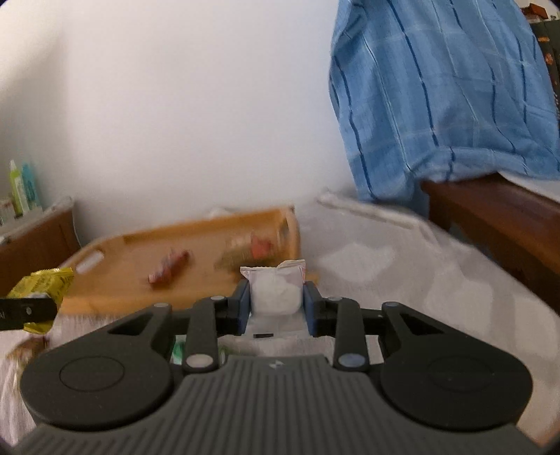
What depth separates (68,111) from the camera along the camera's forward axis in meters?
0.559

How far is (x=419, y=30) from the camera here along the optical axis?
362 millimetres

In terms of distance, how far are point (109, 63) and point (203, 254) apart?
2.109ft

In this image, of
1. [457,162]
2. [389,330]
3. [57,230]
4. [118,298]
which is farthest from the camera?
[57,230]

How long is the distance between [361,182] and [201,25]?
580 mm

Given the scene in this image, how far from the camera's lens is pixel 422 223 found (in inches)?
13.81

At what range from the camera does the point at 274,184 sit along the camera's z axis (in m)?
0.666

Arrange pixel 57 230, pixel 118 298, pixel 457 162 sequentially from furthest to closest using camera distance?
1. pixel 57 230
2. pixel 457 162
3. pixel 118 298

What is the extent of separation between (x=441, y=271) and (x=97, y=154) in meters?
0.837

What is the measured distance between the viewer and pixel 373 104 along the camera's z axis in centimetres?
48.9

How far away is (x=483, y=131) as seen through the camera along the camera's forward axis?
1.288 feet

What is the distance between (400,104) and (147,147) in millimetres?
635

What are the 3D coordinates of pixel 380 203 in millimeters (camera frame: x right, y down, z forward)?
(227, -43, 540)

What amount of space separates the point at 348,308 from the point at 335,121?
0.604 meters

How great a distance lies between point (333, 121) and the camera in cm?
60.9

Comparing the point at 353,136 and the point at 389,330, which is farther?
the point at 353,136

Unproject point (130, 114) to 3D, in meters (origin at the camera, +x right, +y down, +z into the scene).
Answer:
(-0.400, -0.293, 0.587)

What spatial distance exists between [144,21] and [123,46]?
3.61 inches

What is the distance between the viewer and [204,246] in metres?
0.395

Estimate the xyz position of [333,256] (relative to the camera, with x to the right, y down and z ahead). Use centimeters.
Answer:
(7.2, 4.3, 32.7)

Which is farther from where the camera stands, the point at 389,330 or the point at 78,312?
the point at 78,312

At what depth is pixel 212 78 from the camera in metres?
0.569

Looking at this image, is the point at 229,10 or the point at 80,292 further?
the point at 229,10
